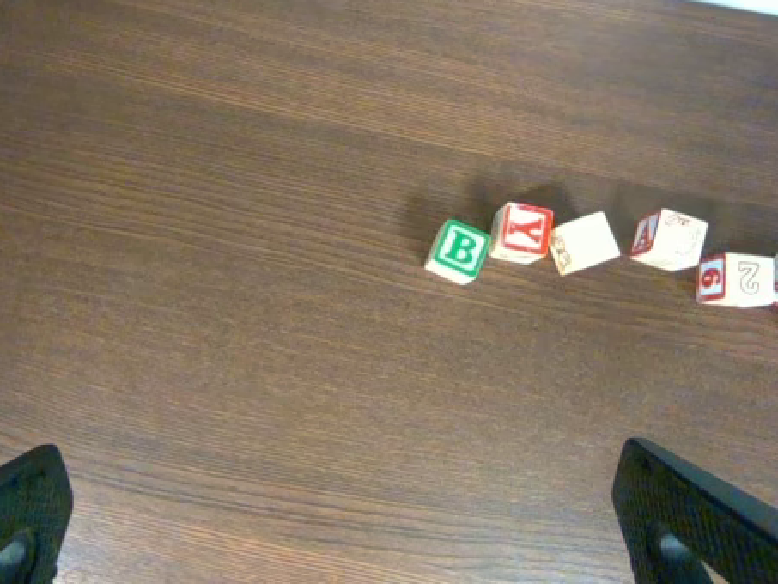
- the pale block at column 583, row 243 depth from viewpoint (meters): 0.351
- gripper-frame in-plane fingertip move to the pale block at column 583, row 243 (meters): right: 0.149 and down: 0.063
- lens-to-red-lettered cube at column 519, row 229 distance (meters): 0.351
